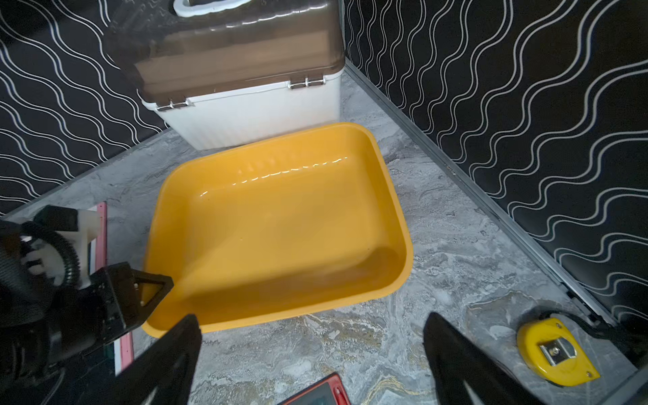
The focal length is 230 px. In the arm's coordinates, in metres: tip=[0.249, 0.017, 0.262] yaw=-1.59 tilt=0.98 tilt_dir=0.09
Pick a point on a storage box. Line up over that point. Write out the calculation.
Storage box: pixel (280, 224)
Spot straight below the gripper: (343, 333)
Offset right in the image: about -0.103 m
Offset up in the image: about 0.153 m
Image right, in the arm's axes = (cos(yaw), sin(yaw)) = (cos(-1.59), sin(-1.59)) = (-0.019, -1.000)
Image up, in the arm's axes = (-sin(yaw), cos(yaw)) = (1.000, -0.019)
Move = offset right * image right + offset up * image up = -0.103 * (-0.019, -1.000) + 0.153 * (1.000, -0.019) = (0.155, 0.100) m
Target = tip + move = (0.249, 0.017) + (0.155, 0.100) = (0.404, 0.117) m
Distance to move = sqrt(0.155^2 + 0.100^2) = 0.184 m
Lined up before moving (within 0.02 m)? 0.184 >= 0.02, so no
